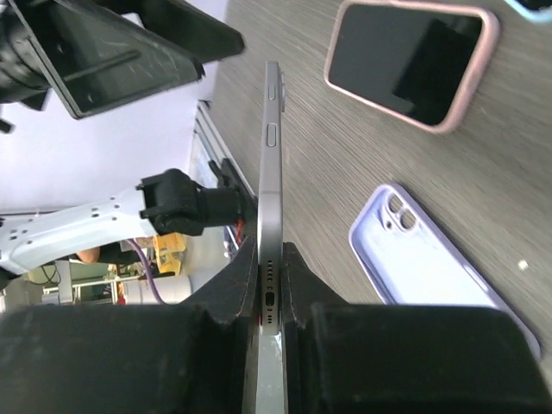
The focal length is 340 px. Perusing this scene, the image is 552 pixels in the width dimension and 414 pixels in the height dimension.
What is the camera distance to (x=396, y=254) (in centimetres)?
27.4

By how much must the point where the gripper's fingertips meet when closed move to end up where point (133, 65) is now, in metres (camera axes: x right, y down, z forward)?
(-0.081, -0.100, 0.046)

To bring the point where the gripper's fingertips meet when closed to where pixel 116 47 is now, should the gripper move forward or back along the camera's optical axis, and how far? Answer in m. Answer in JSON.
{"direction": "forward", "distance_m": 0.041}

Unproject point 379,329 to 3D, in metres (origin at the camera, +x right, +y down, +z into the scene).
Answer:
(0.010, 0.012, 0.032)

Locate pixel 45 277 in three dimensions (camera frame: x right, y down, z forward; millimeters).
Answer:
(-533, 162, 768)

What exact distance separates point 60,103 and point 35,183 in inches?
7.57

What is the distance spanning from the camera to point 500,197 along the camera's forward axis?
202 millimetres

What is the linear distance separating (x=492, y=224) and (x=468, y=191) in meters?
0.026

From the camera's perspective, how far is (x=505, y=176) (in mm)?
199

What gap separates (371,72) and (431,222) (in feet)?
0.424

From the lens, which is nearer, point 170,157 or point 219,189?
point 219,189

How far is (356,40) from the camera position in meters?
0.285

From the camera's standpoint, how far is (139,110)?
71.2 centimetres

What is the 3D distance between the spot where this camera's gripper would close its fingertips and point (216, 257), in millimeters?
560

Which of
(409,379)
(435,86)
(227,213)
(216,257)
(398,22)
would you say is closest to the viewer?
(409,379)

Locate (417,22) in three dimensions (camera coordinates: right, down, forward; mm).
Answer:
(97, -127, 231)

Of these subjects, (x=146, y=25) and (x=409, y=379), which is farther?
(x=146, y=25)

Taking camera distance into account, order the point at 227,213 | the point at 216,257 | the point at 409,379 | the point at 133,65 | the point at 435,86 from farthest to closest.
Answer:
the point at 216,257, the point at 227,213, the point at 435,86, the point at 133,65, the point at 409,379

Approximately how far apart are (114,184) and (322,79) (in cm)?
62.6

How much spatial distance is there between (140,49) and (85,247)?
0.359 metres

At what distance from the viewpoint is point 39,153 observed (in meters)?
0.678

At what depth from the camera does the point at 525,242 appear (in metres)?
0.191

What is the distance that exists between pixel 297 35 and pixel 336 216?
21.4 centimetres

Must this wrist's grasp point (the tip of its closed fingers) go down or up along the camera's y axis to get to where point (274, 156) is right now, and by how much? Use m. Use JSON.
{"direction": "up", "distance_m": 0.036}

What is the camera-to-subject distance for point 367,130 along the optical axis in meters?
0.297

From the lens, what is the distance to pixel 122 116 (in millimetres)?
703

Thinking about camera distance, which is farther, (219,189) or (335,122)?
(219,189)
